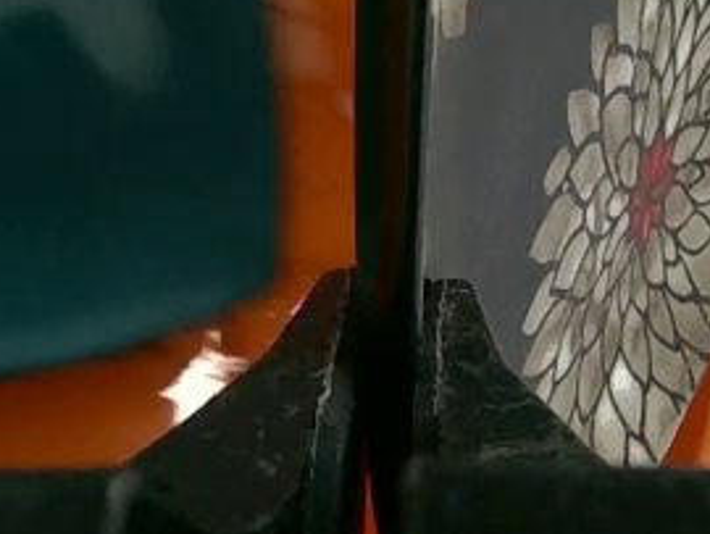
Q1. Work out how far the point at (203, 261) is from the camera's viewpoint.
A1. about 34.5 centimeters

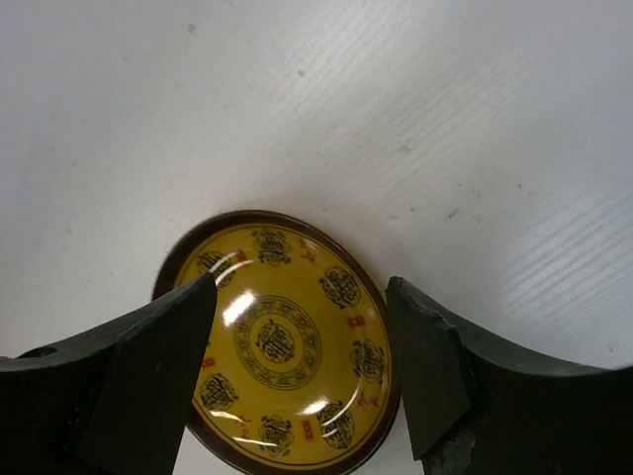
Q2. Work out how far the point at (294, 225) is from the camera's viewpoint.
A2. about 19.6 centimeters

